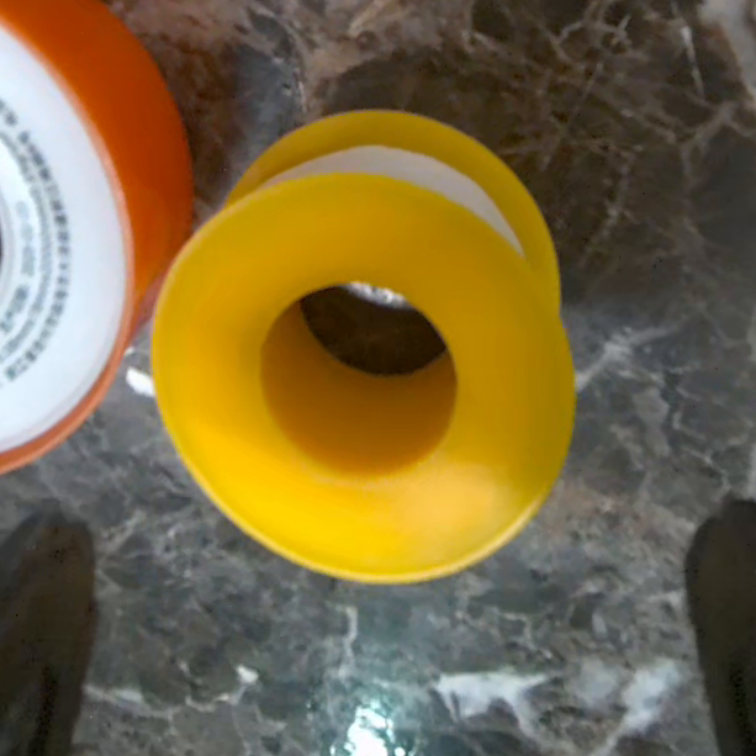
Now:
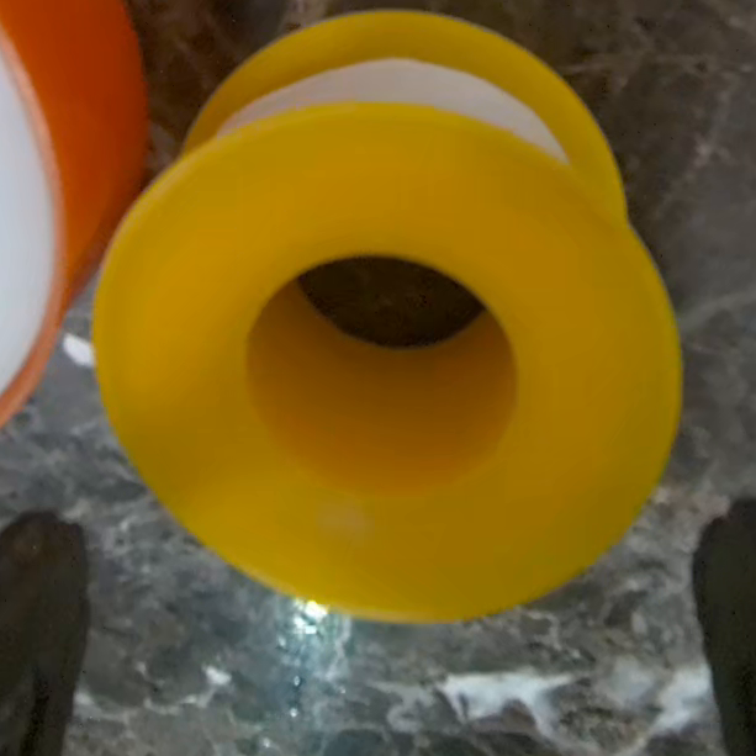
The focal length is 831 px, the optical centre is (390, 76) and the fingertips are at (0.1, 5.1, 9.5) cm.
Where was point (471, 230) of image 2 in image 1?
[423, 267]
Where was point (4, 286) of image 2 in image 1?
[88, 313]
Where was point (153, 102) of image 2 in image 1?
[196, 182]
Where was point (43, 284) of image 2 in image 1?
[116, 311]
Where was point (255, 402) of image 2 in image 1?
[266, 398]
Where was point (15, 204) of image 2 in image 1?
[99, 252]
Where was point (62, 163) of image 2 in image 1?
[132, 224]
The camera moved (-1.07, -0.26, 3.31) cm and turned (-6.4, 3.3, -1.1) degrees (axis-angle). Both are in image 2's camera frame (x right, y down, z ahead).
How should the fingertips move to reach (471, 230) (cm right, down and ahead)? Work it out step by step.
Same point in image 1: (423, 267)
Lens distortion: small
Corrected for the turn = (423, 267) rotated by (6.4, -3.3, 1.1) degrees = (372, 171)
Parallax in x = 372 - 471 = -99 px
Pixels from centre = 372 - 390 = -18 px
Depth = (focal length * move right - pixels from centre * move ahead) / parallax = (831 * (-1.07) - (-18) * 3.31) / (-99) = (-889.17 - (-59.58)) / (-99) = -829.59 / (-99) = 8.4 cm
Right of the camera = (x - centre x) * depth / focal length = (471 - 390) * 8.4 / 831 = 0.8 cm
Down from the camera = (y - centre y) * depth / focal length = (230 - 76) * 8.4 / 831 = 1.6 cm
Offset = (right, down, depth) - fingertips = (0.8, 1.6, 8.4) - (0.1, 5.1, 9.5) = (0.7, -3.5, -1.1) cm
Would the fingertips close on that exact spot? no
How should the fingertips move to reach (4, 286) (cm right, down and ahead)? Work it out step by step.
Same point in image 1: (88, 313)
Lens distortion: small, but non-square pixels can throw off triangulation
Depth ~ 8.3 cm
Right of the camera = (x - centre x) * depth / focal length = (4 - 390) * 8.3 / 831 = -3.9 cm
Down from the camera = (y - centre y) * depth / focal length = (286 - 76) * 8.3 / 831 = 2.1 cm
Offset = (right, down, depth) - fingertips = (-3.9, 2.1, 8.3) - (0.1, 5.1, 9.5) = (-4.0, -3.0, -1.2) cm
Would the fingertips close on that exact spot? no
